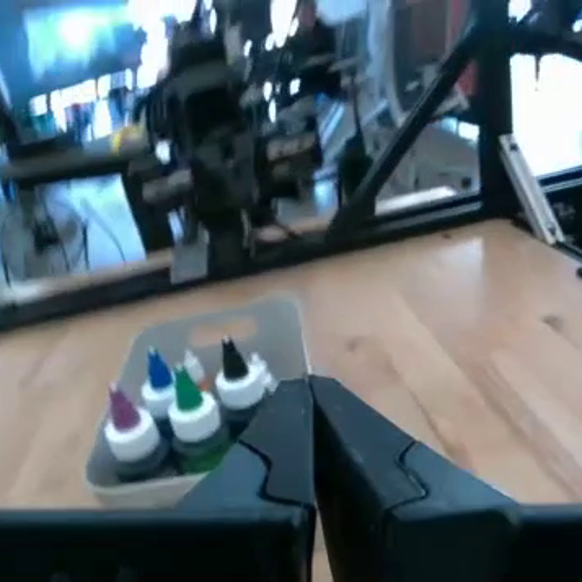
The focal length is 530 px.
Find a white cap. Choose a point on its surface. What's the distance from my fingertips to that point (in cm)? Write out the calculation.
Where the fingertips would meet: pixel (302, 392), depth ~ 11.0 cm
White cap: pixel (196, 423), depth ~ 28.7 cm
Forward = object depth - fingertip depth = 28.7 - 11.0 = 17.7 cm
Right of the fingertips ~ -4.1 cm
Down from the fingertips ~ 4.8 cm
Straight-line distance = sqrt(forward**2 + right**2 + down**2) = sqrt(17.7**2 + (-4.1)**2 + 4.8**2) = 18.8 cm
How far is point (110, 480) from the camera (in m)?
0.290
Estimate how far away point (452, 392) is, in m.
0.417
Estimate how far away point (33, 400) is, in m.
0.548
